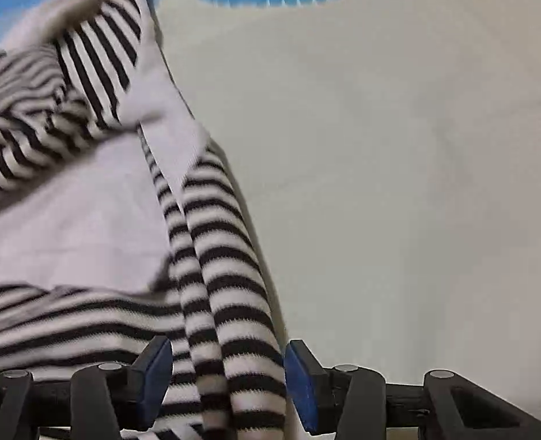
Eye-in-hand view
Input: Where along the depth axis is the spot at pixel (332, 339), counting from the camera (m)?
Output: 0.218 m.
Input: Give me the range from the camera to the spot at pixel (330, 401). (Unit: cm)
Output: 9.2 cm.
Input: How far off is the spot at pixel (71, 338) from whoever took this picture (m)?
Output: 0.226 m.
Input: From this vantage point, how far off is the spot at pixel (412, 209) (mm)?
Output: 250 mm.
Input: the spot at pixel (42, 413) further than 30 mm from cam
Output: Yes.
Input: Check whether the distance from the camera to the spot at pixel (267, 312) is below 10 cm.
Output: No.
